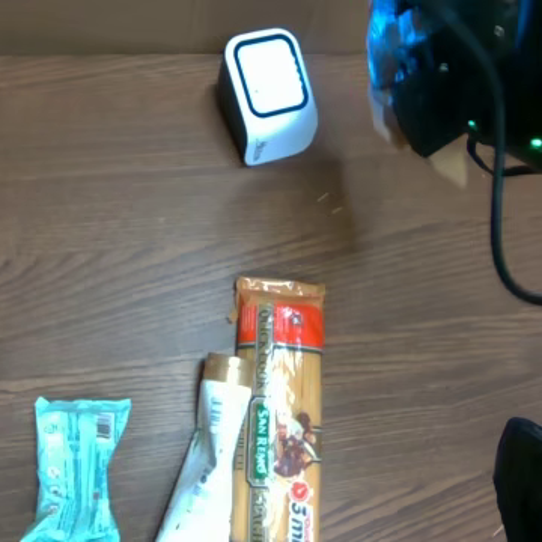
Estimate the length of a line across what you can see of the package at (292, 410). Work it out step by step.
Real size ≈ 7.3 cm
Opposite edges: (250, 409), (321, 411)
Apparent size = sqrt((321 - 250)^2 + (411 - 409)^2) = 71 px
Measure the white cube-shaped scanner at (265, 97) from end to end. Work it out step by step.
Real size ≈ 13.6 cm
Opposite edges: (250, 34), (280, 157)
Apparent size = sqrt((280 - 250)^2 + (157 - 34)^2) = 127 px
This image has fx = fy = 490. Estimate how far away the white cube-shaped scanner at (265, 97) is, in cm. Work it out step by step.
Distance = focal length * real size / apparent size = 490 * 13.6 / 127 = 52.5 cm
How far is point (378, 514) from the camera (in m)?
0.485
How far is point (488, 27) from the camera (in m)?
0.275
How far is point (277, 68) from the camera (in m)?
0.533
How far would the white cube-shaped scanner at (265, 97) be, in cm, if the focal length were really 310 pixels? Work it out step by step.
Distance = focal length * real size / apparent size = 310 * 13.6 / 127 = 33.2 cm
